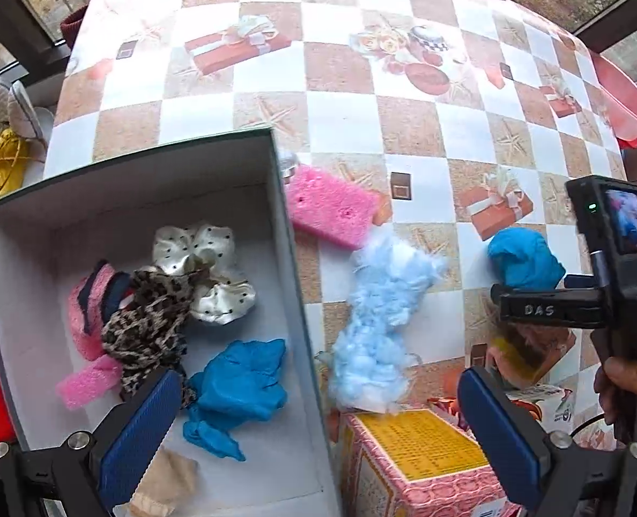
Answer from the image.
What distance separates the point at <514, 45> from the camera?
32.6 cm.
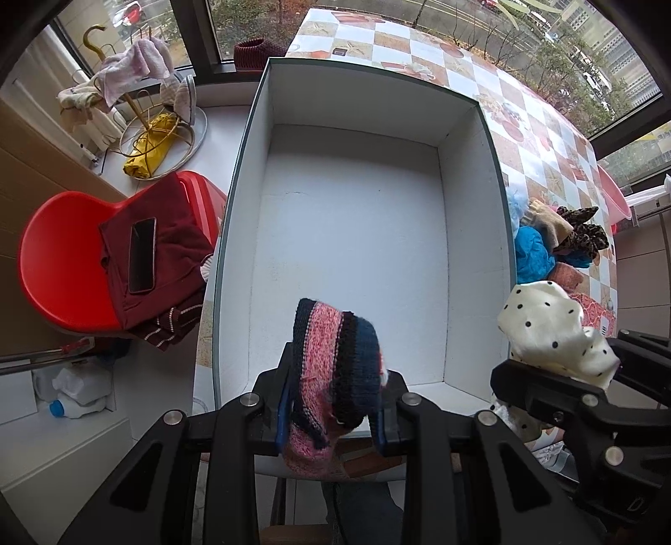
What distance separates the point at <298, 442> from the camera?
7.7 cm.
